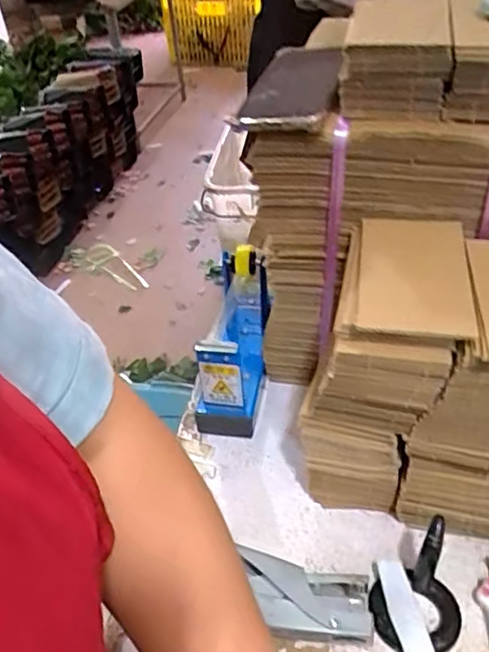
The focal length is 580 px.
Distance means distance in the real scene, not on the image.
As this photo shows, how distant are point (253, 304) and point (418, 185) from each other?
0.947 ft

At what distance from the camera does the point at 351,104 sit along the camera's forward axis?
0.463m

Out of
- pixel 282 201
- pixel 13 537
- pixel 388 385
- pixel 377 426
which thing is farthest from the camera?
pixel 282 201

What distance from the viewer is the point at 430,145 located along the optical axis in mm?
453

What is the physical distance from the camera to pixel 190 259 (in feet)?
8.293

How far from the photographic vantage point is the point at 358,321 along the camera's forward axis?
409mm

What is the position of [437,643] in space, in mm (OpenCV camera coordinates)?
(144, 236, 431)

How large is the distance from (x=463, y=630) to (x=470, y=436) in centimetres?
15.6

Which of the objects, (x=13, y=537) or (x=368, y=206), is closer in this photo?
(x=13, y=537)

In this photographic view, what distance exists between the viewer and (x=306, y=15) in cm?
118.7

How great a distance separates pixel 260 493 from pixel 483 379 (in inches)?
9.70

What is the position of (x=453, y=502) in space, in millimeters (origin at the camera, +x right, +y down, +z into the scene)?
(173, 146, 483)

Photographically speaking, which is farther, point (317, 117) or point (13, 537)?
point (317, 117)

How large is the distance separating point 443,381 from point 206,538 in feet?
0.654

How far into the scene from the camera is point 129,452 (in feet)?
0.955

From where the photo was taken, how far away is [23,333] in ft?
0.795

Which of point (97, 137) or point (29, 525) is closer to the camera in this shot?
point (29, 525)

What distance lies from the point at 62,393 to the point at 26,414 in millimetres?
51

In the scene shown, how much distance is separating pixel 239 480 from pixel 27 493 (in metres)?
0.386

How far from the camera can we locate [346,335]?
415 mm

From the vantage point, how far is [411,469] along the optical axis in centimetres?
48.1

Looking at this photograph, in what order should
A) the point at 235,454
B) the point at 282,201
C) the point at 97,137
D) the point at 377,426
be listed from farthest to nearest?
the point at 97,137
the point at 235,454
the point at 282,201
the point at 377,426

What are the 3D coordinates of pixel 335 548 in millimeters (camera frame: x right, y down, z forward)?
(80, 195, 508)
